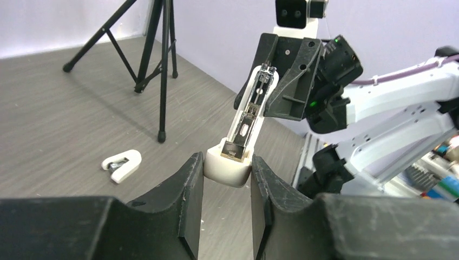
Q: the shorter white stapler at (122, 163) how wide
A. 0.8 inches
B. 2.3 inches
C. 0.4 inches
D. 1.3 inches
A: B.
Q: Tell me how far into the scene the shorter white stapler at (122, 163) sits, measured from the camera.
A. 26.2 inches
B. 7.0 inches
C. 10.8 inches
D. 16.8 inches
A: D.
